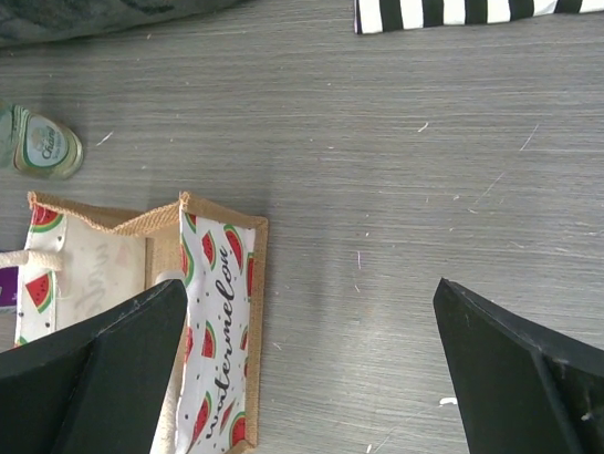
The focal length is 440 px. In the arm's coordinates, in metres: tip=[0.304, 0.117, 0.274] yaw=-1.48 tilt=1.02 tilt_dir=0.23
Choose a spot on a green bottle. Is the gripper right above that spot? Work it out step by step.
Green bottle: at (7, 134)
Where the gripper would land: (374, 294)
Gap right in the image ≈ -0.320 m
Gap up in the image ≈ 0.144 m
Image right, in the arm's axes = (cos(yaw), sin(yaw)) = (cos(-1.48), sin(-1.48)) = (0.091, -0.996)
Image up, in the arm's axes = (-sin(yaw), cos(yaw)) = (0.996, 0.091)
Move = gap right × image right + gap up × image up = -0.320 × (0.091, -0.996) + 0.144 × (0.996, 0.091) = (0.114, 0.332) m
New position = tip + move = (0.304, 0.117) + (0.114, 0.332) = (0.418, 0.449) m
Distance to move = √(0.114² + 0.332²) = 0.351 m
Lined up (within 0.02 m)? 0.351 ≥ 0.02, so no
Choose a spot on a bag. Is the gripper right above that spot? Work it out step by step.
Bag: at (89, 258)
Where the gripper would land: (374, 294)
Gap right in the image ≈ -0.225 m
Gap up in the image ≈ 0.030 m
Image right, in the arm's axes = (cos(yaw), sin(yaw)) = (cos(-1.48), sin(-1.48)) = (0.091, -0.996)
Image up, in the arm's axes = (-sin(yaw), cos(yaw)) = (0.996, 0.091)
Move = gap right × image right + gap up × image up = -0.225 × (0.091, -0.996) + 0.030 × (0.996, 0.091) = (0.009, 0.227) m
New position = tip + move = (0.304, 0.117) + (0.009, 0.227) = (0.313, 0.344) m
Distance to move = √(0.009² + 0.227²) = 0.227 m
Lined up (within 0.02 m)? 0.227 ≥ 0.02, so no
